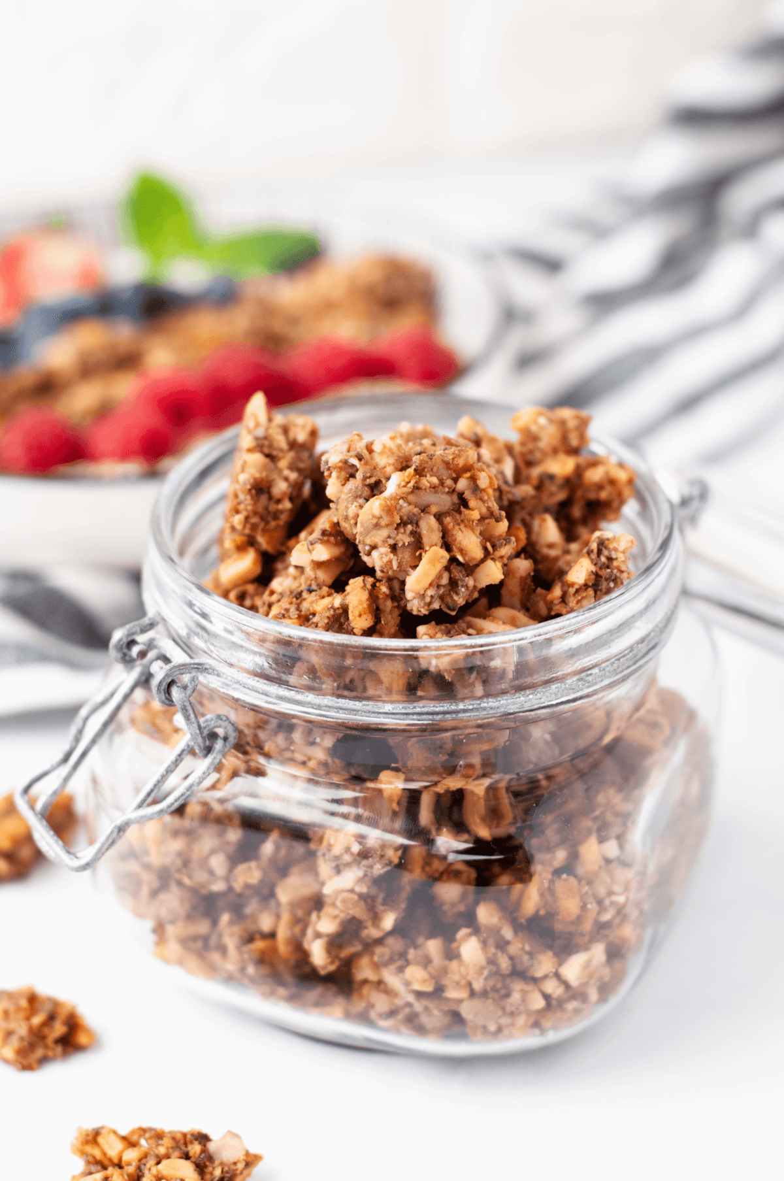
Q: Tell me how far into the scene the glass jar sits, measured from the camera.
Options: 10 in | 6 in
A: 10 in
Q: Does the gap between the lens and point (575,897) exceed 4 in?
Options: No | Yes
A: Yes
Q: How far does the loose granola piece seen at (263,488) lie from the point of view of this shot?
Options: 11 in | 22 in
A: 11 in
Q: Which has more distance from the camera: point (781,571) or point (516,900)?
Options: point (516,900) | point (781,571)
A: point (781,571)
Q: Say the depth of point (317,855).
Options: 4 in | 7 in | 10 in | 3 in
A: 10 in
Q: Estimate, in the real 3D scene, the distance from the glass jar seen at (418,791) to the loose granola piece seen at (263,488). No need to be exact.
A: 2 in
